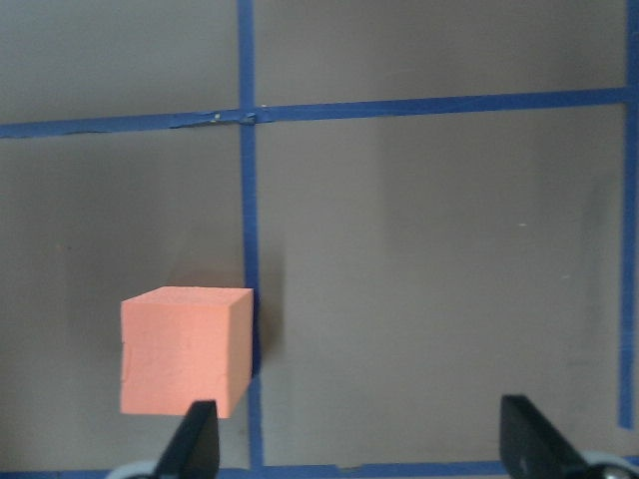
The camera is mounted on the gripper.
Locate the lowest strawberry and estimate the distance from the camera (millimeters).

not found

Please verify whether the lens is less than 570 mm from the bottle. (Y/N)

no bottle visible

The spot at pixel <488, 442> from the spot at pixel <46, 422>, distance? (Unit: millimeters)

298

Camera-wise, the spot at pixel <379, 218> or the orange block, which is closer?

orange block

